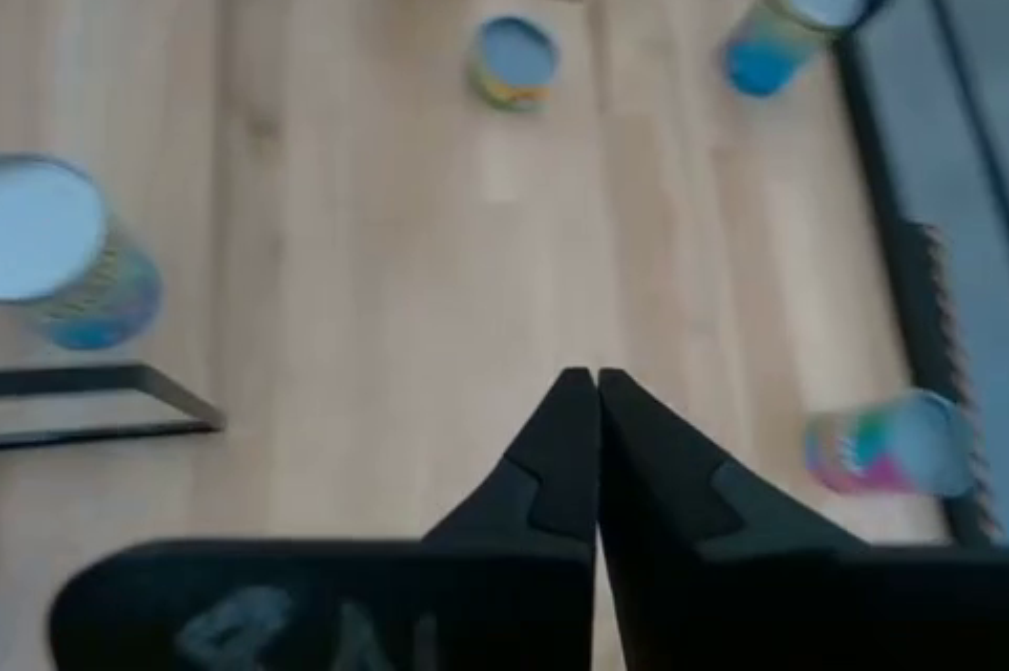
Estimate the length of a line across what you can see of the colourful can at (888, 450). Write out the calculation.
Real size ≈ 5.8 cm
Edge pixels: (888, 403), (888, 491)
Size in the image = 491 - 403 = 88 px
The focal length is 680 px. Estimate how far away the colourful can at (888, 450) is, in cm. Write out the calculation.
Depth = focal length · real size / size in the image = 680 · 5.8 / 88 = 44.8 cm
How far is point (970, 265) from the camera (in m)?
1.728
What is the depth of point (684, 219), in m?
0.534
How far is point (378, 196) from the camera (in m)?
0.479
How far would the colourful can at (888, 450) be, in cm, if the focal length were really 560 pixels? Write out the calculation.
Depth = focal length · real size / size in the image = 560 · 5.8 / 88 = 36.9 cm
